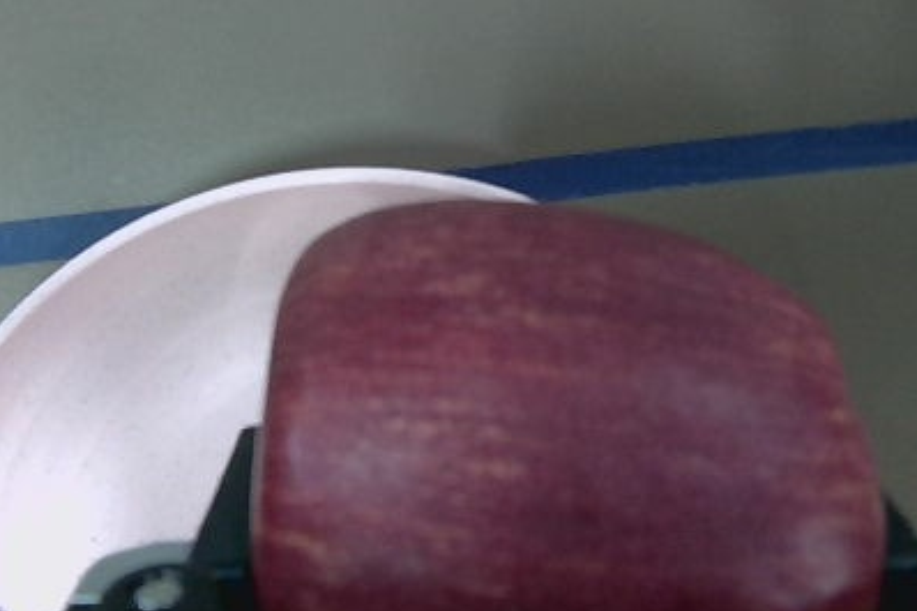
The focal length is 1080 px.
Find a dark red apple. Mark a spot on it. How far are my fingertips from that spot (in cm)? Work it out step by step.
Where the fingertips would meet: at (534, 474), depth: about 15.9 cm
Dark red apple: at (567, 503), depth: about 10.7 cm
Ahead = object depth - fingertip depth = 10.7 - 15.9 = -5.2 cm
Right of the fingertips: about 0.0 cm
Down from the fingertips: about -1.0 cm
Straight-line distance = sqrt(ahead^2 + right^2 + down^2) = sqrt((-5.2)^2 + 0.0^2 + (-1.0)^2) = 5.3 cm
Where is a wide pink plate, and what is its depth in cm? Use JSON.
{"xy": [81, 436], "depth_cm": 23.8}
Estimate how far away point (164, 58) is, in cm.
23.9
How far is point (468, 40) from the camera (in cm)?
23.9
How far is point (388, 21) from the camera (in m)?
0.238
